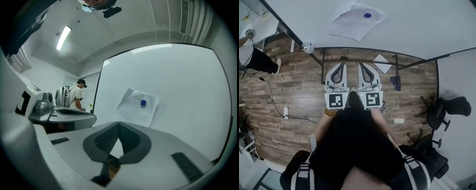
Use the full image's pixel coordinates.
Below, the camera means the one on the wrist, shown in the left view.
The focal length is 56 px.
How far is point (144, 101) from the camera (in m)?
0.281
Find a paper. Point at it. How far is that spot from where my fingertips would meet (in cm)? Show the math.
Where the fingertips would meet: pixel (115, 120), depth ≈ 10.7 cm
Paper: pixel (137, 108), depth ≈ 29.5 cm
Forward = object depth - fingertip depth = 29.5 - 10.7 = 18.8 cm
Right of the fingertips ≈ 11.1 cm
Down from the fingertips ≈ 2.5 cm
Straight-line distance = sqrt(forward^2 + right^2 + down^2) = sqrt(18.8^2 + 11.1^2 + 2.5^2) = 22.0 cm
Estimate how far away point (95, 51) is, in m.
2.391
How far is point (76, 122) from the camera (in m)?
0.081
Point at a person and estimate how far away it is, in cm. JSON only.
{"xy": [76, 97], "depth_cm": 102.9}
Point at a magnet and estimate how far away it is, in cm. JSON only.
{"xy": [143, 104], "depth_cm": 28.1}
